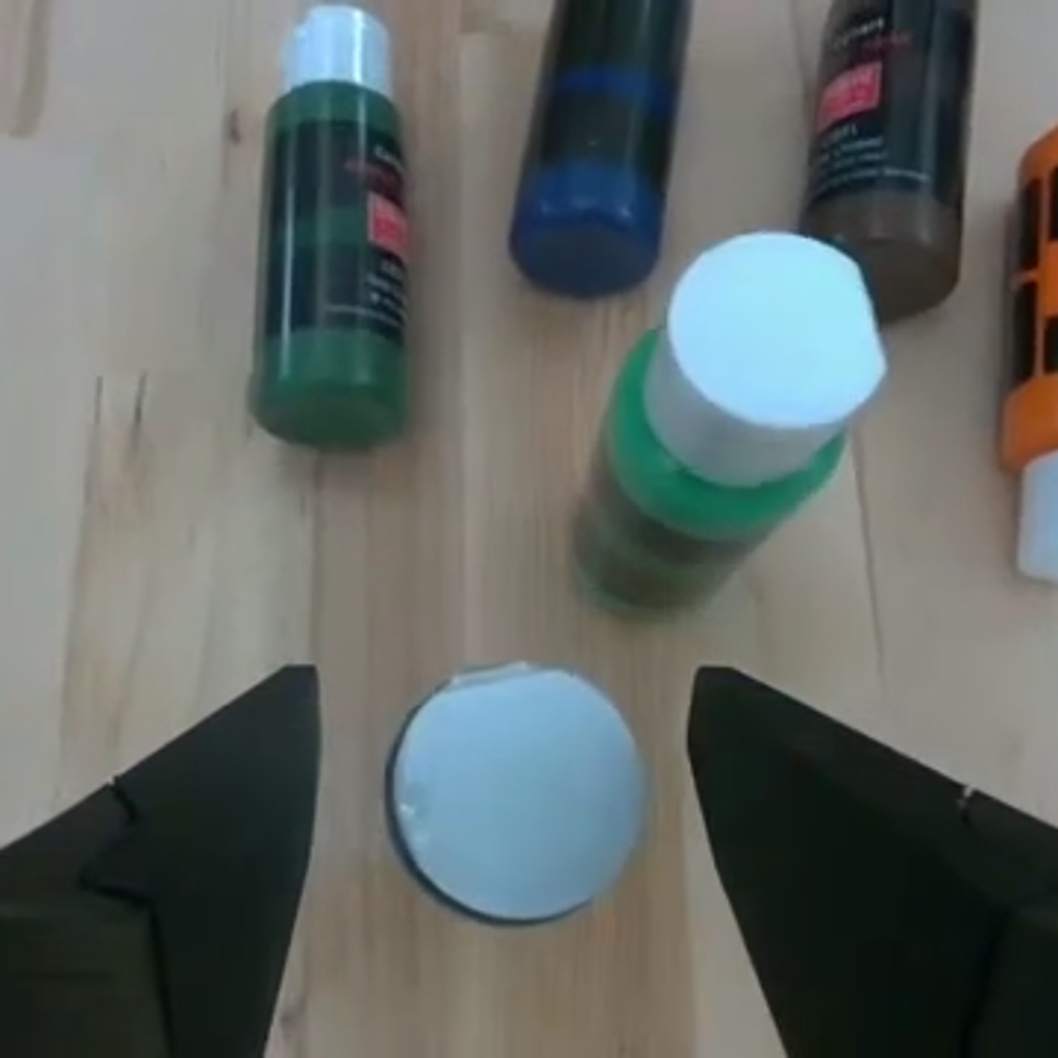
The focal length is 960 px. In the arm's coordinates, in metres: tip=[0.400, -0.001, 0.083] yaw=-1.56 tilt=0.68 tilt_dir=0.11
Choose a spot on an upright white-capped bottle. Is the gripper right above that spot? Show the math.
Upright white-capped bottle: pixel (515, 794)
Going straight down, the gripper lands at: (526, 704)
Error right in the picture ~ -0.001 m
Error up in the picture ~ -0.010 m
Picture right, in the arm's axes = (cos(yaw), sin(yaw)) = (cos(-1.56), sin(-1.56)) = (0.011, -1.000)
Picture up, in the arm's axes = (-sin(yaw), cos(yaw)) = (1.000, 0.011)
Move = error right * picture right + error up * picture up = -0.001 * (0.011, -1.000) + (-0.010) * (1.000, 0.011) = (-0.010, 0.001) m
New position = tip + move = (0.400, -0.001) + (-0.010, 0.001) = (0.390, 0.000) m
Distance to move = sqrt((-0.010)**2 + 0.001**2) = 0.010 m
Lined up (within 0.02 m)? 0.010 < 0.02, so yes
